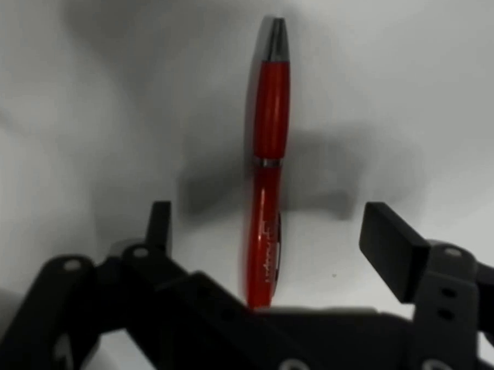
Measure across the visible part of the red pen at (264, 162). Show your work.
Physical span ≈ 1.1 cm
Edges: (254, 162), (281, 164)
Apparent span = √((281 - 254)² + (164 - 162)²) = 27 px
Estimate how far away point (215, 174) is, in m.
0.167
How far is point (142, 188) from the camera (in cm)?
16.8
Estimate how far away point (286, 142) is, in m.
0.159
